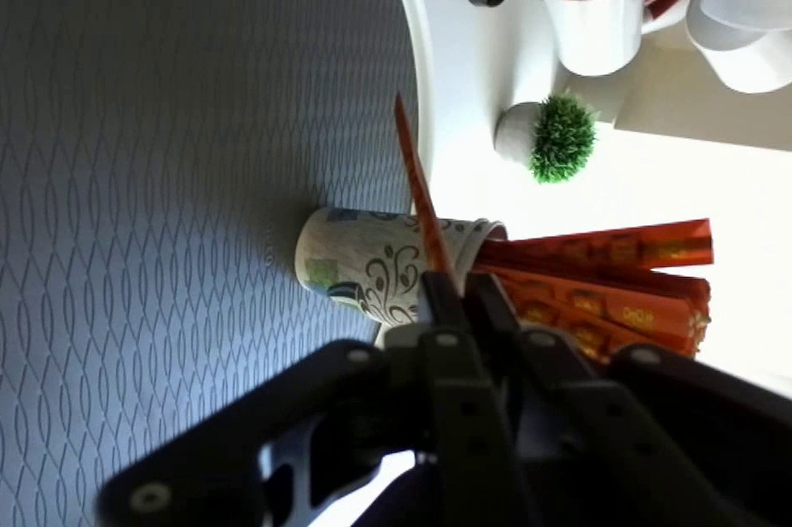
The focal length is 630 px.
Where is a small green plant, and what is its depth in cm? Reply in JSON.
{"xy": [566, 118], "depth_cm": 76.8}
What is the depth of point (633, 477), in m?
0.082
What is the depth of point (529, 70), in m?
0.857
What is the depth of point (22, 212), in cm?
23.9
